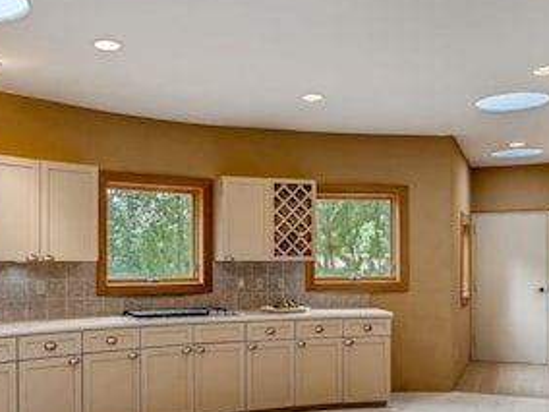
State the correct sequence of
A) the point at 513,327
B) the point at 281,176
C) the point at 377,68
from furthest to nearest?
the point at 513,327
the point at 281,176
the point at 377,68

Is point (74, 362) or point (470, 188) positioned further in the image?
point (470, 188)

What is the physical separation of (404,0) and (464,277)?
15.5ft

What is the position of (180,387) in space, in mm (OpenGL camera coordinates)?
(-735, -1434, -4750)

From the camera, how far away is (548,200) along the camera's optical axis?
25.5 ft

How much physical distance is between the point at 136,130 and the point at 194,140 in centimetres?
53

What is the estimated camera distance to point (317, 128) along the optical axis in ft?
19.3

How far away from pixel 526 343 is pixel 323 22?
603 cm

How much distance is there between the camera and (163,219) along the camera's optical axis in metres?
5.45

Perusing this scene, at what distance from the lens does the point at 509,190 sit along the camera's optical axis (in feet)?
26.1

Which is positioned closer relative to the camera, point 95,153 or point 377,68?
point 377,68

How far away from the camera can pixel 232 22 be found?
10.8 feet

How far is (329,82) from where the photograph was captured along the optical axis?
14.4ft

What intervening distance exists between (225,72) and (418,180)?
8.99 ft

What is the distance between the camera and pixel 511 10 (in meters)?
3.11

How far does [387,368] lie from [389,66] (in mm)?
2684

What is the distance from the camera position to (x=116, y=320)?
4687mm

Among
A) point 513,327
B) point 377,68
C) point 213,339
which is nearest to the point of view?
point 377,68

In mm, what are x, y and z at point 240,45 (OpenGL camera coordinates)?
(-192, 912, -3645)

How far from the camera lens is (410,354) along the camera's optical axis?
19.6ft

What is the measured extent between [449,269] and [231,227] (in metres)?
2.27

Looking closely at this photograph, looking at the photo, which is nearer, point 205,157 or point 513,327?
point 205,157

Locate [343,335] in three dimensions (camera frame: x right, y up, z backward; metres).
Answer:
(0.60, -1.14, -5.29)
